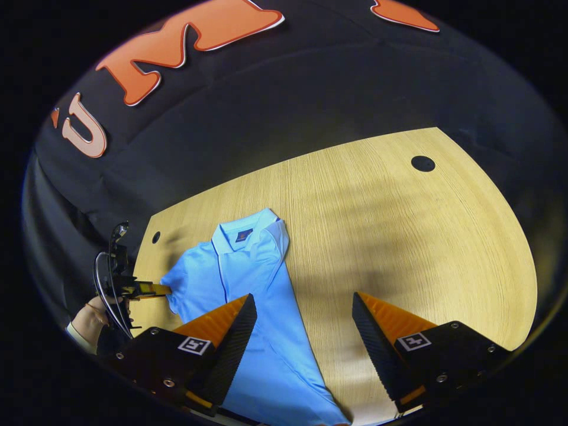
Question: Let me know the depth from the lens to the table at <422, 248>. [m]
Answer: In camera coordinates, the table at <422, 248> has a depth of 0.229 m.

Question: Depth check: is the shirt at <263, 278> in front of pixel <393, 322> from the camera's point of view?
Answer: no

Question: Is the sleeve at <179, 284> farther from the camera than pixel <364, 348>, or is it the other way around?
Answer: Given the sleeve at <179, 284> and pixel <364, 348>, the farther one from the lens is the sleeve at <179, 284>.

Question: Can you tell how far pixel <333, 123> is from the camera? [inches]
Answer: Pixel <333, 123> appears at a camera distance of 15.1 in.

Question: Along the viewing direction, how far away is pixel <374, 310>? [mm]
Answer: From the viewpoint of this photo, pixel <374, 310> is 100 mm away.

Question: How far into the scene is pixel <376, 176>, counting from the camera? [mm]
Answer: From the lens, pixel <376, 176> is about 355 mm away.

